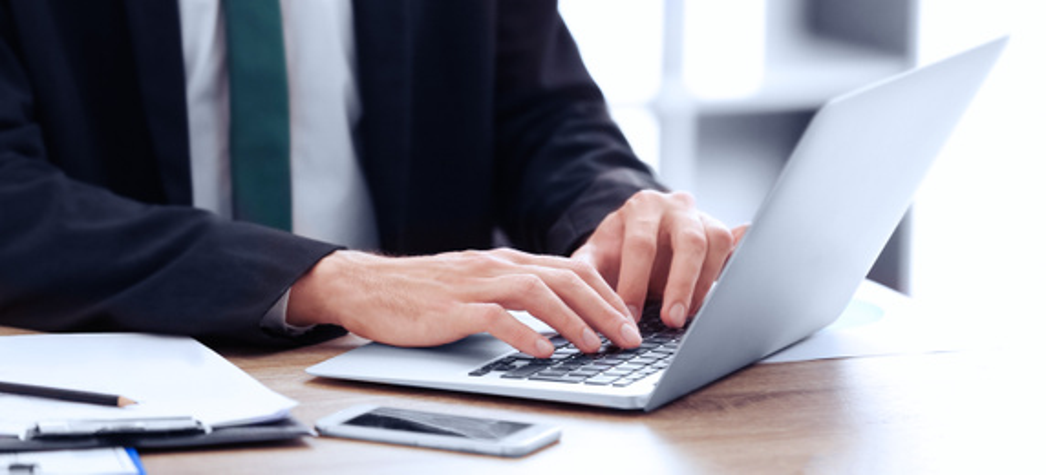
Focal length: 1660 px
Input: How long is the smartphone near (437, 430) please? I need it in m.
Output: 0.120m
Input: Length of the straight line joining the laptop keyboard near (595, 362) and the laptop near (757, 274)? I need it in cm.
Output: 11.8cm
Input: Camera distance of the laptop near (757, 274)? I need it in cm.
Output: 87.3cm
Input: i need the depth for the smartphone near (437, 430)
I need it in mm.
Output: 822mm
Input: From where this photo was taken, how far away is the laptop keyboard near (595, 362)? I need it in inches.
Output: 37.0in
